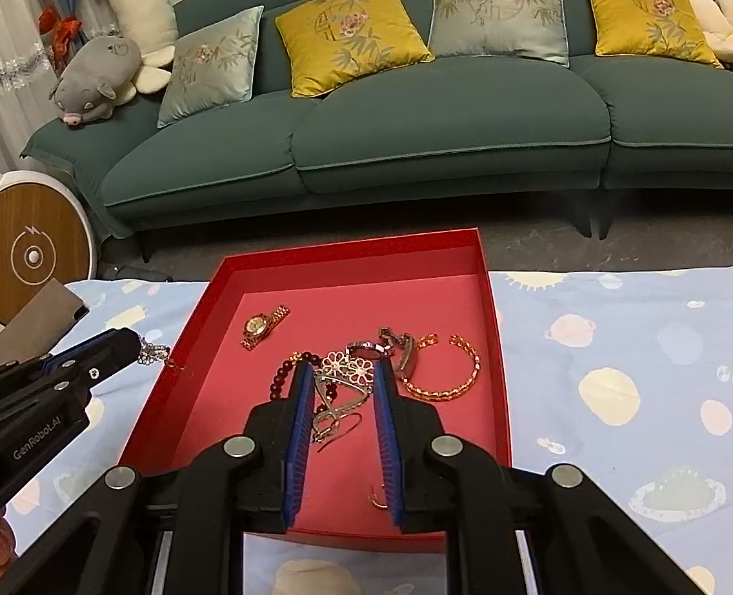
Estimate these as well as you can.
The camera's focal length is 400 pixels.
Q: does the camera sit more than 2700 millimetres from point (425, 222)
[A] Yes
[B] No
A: [B]
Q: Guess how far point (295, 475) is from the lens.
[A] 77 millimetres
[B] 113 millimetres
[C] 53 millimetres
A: [A]
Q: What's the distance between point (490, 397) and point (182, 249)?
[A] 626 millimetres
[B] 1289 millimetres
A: [B]
